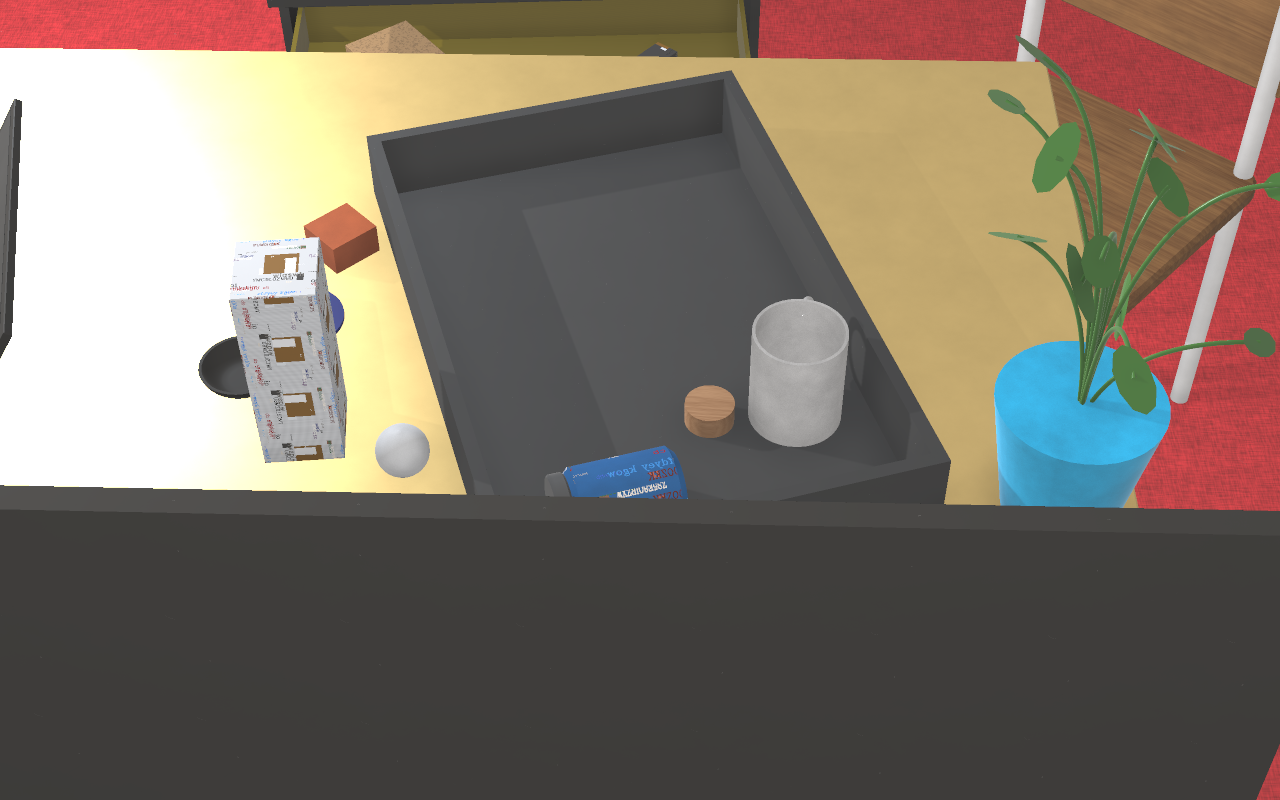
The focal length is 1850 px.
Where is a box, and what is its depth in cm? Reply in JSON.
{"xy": [289, 348], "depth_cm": 159.9}
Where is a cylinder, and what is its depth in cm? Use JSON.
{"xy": [709, 411], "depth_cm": 170.6}
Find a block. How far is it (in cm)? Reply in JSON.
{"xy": [344, 237], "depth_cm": 187.3}
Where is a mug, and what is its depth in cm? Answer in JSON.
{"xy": [797, 389], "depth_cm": 165.2}
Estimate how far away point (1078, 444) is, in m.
1.527
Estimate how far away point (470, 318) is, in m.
1.830
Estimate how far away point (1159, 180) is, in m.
1.447
